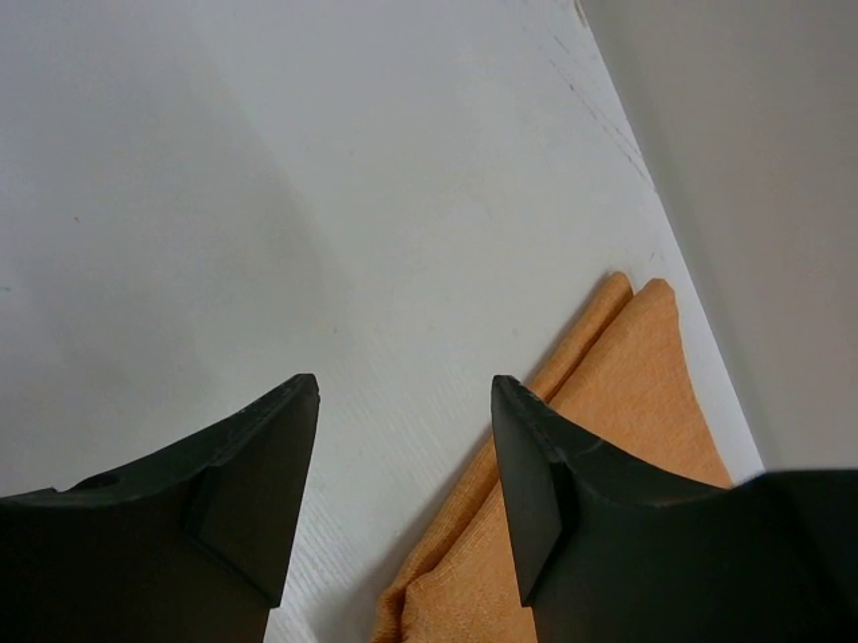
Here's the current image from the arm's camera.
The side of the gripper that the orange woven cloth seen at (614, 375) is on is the right.
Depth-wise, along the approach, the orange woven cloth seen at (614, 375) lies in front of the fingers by 12.9 centimetres.
